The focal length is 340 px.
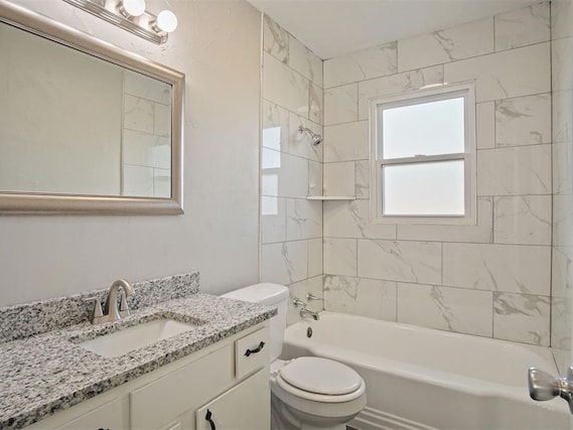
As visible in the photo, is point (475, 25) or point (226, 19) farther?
point (475, 25)

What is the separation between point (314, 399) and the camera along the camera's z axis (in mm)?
1567

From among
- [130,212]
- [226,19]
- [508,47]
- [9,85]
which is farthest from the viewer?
[508,47]

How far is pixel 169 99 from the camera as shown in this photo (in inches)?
62.9

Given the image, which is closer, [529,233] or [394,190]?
[529,233]

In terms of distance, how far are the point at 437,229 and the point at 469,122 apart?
0.78 m

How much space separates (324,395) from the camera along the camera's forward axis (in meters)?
1.57

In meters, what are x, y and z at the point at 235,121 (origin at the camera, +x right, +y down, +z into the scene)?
(-0.31, -0.56, 2.02)

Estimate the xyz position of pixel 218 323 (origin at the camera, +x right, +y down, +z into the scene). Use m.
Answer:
(-0.25, 0.39, 1.23)

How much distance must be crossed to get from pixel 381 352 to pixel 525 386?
88cm

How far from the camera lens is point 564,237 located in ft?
5.55

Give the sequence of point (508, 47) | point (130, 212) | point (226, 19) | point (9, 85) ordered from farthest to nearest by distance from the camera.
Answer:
point (508, 47), point (226, 19), point (130, 212), point (9, 85)

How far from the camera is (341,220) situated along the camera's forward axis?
9.60 feet

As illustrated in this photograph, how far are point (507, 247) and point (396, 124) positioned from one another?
3.93ft

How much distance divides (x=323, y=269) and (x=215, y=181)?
59.0 inches

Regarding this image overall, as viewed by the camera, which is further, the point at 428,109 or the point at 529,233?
the point at 428,109

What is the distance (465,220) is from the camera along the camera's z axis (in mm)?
2469

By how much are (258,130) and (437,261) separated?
1597 mm

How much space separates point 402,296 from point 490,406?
3.37ft

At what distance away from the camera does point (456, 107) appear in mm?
2546

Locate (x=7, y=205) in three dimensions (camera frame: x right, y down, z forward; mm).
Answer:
(-883, -29, 1050)

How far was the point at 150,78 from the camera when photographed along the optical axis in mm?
1511

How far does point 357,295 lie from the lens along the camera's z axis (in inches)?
112
